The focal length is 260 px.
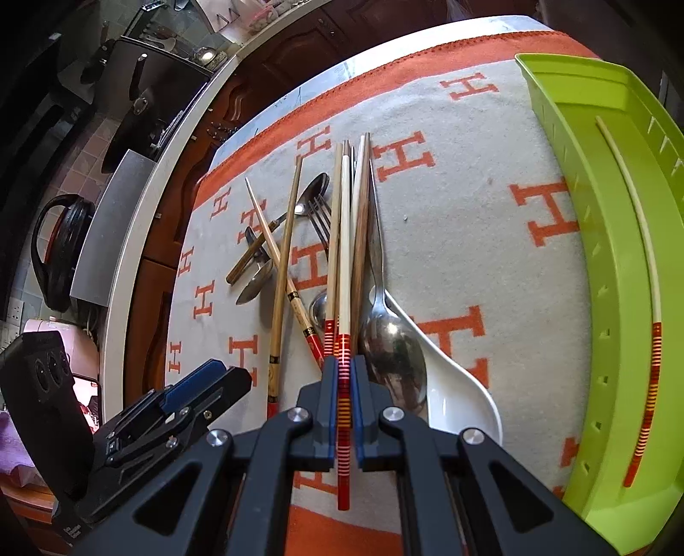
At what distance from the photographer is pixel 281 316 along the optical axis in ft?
0.621

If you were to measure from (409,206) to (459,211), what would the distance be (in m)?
0.036

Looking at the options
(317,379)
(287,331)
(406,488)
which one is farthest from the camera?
(287,331)

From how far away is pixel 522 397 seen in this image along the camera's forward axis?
103 mm

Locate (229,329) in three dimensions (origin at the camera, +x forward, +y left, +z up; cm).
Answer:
(24.4, 11.4, -3.5)

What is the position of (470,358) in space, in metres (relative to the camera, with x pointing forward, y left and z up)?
(0.125, -0.068, -0.034)

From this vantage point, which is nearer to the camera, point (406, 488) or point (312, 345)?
point (406, 488)

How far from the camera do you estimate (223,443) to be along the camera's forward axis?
0.060m

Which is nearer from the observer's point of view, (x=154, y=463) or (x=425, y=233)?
(x=154, y=463)

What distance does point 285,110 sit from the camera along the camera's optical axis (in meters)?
0.333

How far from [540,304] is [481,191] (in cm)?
8.0

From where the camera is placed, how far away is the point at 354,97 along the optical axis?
0.241 meters

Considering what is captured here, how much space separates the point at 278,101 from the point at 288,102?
48mm

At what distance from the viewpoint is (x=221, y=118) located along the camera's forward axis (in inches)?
22.17

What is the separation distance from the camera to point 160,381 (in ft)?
1.282

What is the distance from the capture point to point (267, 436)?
0.217 feet

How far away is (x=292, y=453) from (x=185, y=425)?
8.1 centimetres

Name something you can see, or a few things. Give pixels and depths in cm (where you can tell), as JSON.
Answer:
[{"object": "green tray", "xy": [599, 257]}, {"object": "white ceramic spoon", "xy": [462, 398], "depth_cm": 11.3}, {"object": "metal spoon", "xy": [393, 351], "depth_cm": 13.9}]
